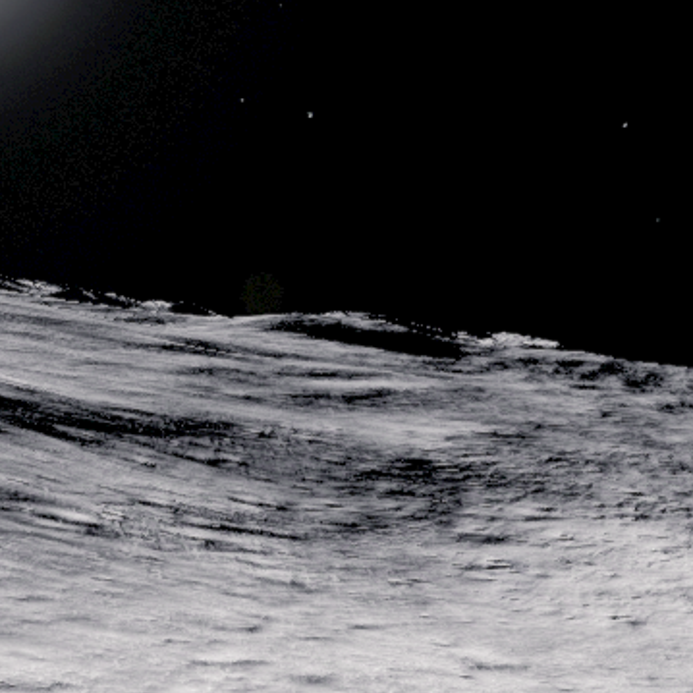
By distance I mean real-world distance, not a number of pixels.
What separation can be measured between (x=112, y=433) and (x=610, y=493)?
29.3m

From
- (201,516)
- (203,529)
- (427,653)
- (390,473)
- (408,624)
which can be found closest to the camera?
(427,653)

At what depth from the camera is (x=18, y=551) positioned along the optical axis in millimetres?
12965

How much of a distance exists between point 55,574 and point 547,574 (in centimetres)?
1636

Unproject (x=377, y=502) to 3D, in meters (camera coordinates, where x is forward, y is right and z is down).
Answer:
(29.05, 1.52, 7.74)

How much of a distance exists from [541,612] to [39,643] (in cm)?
1339

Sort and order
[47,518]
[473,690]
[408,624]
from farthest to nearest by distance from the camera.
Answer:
[47,518]
[408,624]
[473,690]

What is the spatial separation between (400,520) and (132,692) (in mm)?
20108

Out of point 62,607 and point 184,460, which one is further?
point 184,460

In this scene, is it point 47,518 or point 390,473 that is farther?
point 390,473

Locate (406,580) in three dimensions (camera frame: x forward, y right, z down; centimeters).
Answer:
(1821, 186, 730)

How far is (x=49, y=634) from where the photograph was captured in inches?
353

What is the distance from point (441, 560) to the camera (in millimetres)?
21206

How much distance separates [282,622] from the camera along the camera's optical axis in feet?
40.2

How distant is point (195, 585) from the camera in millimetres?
13778

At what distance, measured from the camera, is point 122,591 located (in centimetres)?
1204

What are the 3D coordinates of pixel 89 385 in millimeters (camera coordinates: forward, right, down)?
(44153, -17998, 3113)

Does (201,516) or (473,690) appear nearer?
(473,690)

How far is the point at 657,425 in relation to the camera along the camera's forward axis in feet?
235

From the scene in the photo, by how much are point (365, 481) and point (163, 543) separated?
17.0 meters

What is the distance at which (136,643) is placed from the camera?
9.32 meters

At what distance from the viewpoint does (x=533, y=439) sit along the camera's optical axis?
55748 millimetres

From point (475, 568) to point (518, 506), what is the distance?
1206cm
